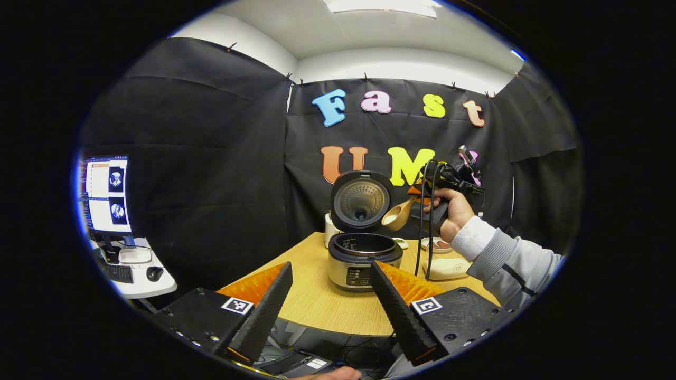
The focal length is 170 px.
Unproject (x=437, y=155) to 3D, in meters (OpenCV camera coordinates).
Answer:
(0.692, -0.283, 0.990)

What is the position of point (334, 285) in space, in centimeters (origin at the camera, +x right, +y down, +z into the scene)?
(-1.0, 32.3, 44.2)

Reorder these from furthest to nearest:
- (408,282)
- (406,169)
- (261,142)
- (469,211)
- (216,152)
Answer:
1. (406,169)
2. (261,142)
3. (216,152)
4. (469,211)
5. (408,282)

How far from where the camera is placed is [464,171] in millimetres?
317

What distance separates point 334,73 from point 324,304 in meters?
1.599

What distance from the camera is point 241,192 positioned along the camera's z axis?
2.637 ft

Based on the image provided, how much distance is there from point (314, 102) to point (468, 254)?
1306 mm

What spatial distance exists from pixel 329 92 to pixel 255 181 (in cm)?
90.1

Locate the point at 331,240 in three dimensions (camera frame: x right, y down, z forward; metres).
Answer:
(-0.016, 0.174, 0.508)

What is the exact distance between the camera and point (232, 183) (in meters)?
0.752

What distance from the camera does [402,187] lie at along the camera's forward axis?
3.449 ft

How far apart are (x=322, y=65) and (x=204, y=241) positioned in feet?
5.565

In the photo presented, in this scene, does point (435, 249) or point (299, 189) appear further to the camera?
point (299, 189)

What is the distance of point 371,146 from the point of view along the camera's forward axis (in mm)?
1073

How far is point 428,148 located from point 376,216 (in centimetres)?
78.1

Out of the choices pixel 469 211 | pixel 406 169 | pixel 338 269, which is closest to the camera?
pixel 469 211

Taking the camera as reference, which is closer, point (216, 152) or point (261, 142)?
point (216, 152)

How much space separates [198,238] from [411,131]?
144.0 cm

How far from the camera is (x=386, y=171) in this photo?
3.495 ft

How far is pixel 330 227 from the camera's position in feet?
2.465

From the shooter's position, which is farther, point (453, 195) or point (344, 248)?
point (344, 248)

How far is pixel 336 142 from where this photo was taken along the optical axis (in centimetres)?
109.4

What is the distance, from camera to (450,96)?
2.917 feet
